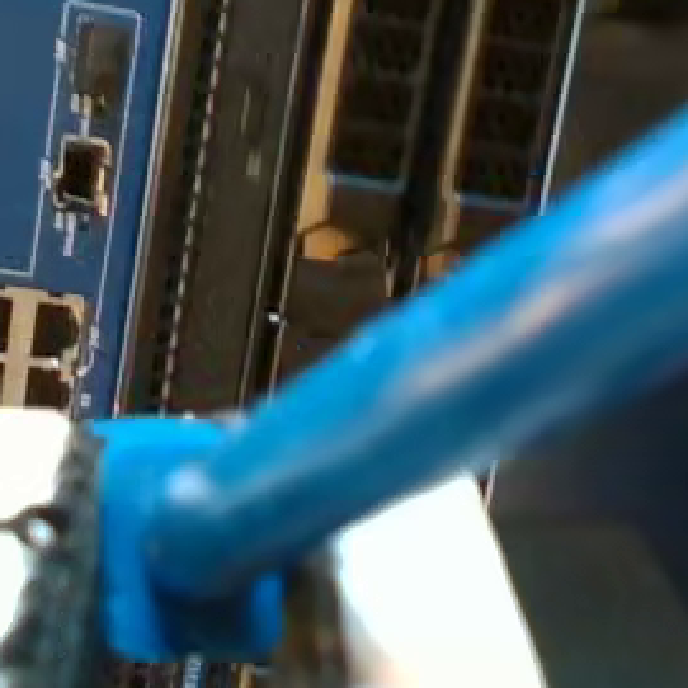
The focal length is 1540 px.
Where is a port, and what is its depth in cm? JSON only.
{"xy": [82, 156], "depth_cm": 32.8}
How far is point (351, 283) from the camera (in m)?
0.334
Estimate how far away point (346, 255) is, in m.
0.332
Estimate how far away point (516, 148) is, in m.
0.332
